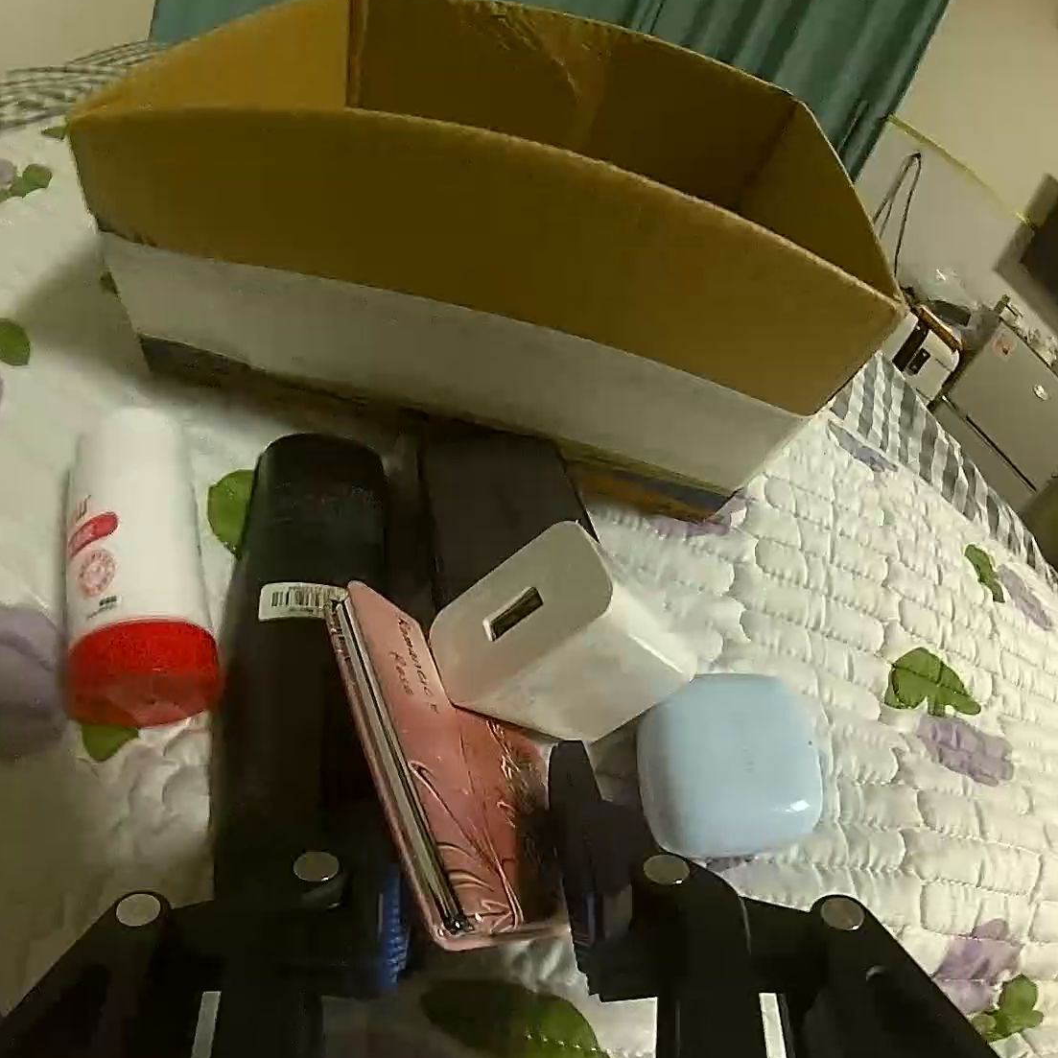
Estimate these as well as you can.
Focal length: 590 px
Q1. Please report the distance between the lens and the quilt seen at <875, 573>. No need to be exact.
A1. 188 mm

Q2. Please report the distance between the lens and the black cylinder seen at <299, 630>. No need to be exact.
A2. 128 mm

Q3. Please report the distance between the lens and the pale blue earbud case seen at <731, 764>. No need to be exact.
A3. 126 mm

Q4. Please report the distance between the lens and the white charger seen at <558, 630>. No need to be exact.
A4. 102 mm

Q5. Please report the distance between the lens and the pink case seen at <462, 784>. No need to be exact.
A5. 95 mm

